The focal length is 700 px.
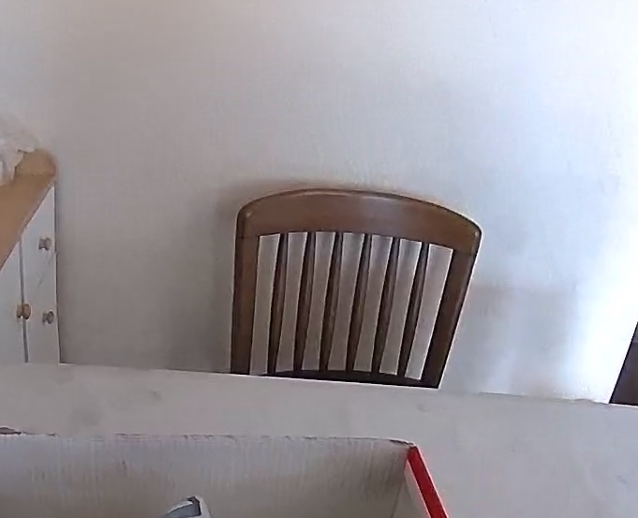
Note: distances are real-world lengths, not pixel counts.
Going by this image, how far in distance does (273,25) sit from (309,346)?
609 millimetres

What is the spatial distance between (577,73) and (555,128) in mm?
125

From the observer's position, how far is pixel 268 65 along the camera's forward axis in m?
1.222

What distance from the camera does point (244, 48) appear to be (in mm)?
1204

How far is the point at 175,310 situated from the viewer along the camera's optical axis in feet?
4.462

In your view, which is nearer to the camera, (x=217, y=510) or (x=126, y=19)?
(x=217, y=510)

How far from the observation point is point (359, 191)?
4.203ft

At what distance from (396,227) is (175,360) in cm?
52.1

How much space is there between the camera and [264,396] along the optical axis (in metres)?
0.664

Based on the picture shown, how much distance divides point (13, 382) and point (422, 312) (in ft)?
2.936

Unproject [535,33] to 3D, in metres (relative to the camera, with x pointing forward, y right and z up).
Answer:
(1.273, 0.421, 0.448)

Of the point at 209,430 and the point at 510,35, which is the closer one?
the point at 209,430

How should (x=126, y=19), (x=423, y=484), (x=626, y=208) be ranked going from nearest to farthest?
(x=423, y=484)
(x=126, y=19)
(x=626, y=208)

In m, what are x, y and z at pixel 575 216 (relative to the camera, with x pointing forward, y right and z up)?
(1.440, 0.550, 0.105)

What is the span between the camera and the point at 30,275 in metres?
1.014

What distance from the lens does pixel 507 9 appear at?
124.9cm

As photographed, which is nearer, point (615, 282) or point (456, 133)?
point (456, 133)

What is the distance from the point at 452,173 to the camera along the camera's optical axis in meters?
1.358

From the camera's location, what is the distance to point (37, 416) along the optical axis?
580 millimetres

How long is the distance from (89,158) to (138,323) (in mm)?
346

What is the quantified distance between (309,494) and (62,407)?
0.280 m

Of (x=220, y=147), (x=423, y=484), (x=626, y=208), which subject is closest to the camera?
(x=423, y=484)

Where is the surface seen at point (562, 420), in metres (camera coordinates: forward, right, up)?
(0.702, 0.262, -0.162)
